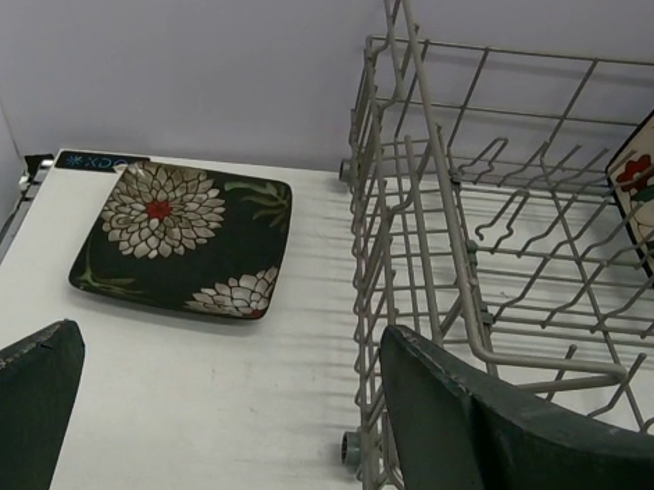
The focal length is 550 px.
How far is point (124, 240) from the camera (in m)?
0.556
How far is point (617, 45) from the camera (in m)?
0.527
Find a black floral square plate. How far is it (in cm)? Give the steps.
Location: (182, 238)
Edges: (94, 224), (282, 254)
Apparent size = sqrt((282 - 94)**2 + (254 - 224)**2) = 190 px
Physical size ~ 19.4 cm
Distance from the camera = focal length * physical size / apparent size = 550 * 19.4 / 190 = 56.2 cm
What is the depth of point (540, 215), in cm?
60.9
